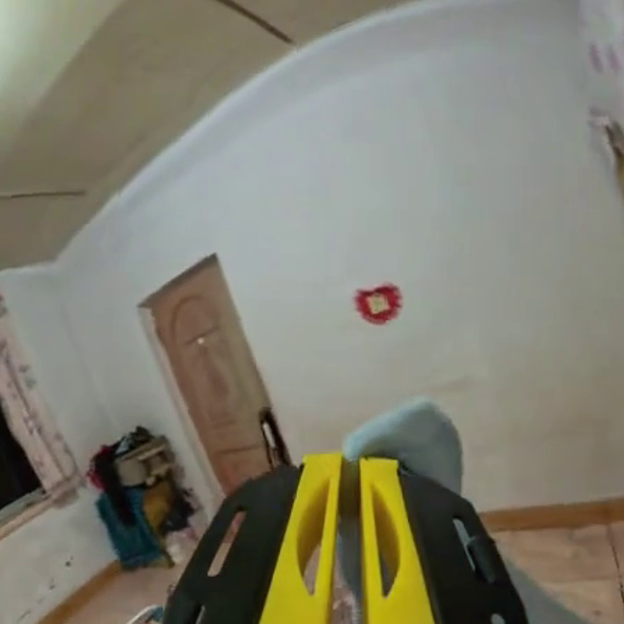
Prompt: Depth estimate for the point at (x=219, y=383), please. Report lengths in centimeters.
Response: 277.9 centimeters

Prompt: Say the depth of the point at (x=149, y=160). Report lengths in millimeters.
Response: 2654 millimeters

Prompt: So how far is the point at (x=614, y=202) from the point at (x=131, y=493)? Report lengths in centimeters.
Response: 365.7 centimeters

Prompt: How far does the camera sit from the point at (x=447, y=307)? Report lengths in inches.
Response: 77.1 inches

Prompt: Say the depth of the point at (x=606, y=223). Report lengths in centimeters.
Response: 158.4 centimeters

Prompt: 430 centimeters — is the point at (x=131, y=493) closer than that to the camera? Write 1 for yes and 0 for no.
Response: 1

